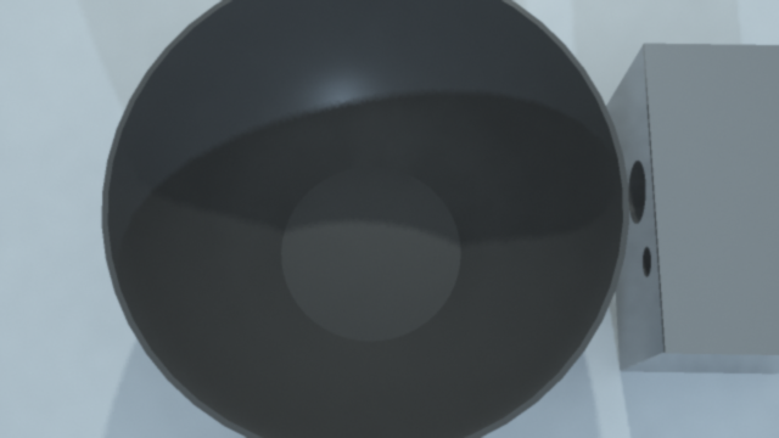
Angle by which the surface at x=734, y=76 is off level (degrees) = 0°
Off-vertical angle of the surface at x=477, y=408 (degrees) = 23°
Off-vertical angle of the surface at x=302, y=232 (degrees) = 90°
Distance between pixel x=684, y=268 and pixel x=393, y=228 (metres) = 0.136 metres
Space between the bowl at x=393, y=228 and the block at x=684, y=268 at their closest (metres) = 0.020 metres
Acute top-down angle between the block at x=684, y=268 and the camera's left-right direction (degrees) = 89°
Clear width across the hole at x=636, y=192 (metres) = 0.028 metres
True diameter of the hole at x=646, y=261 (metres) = 0.013 metres
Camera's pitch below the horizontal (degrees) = 74°
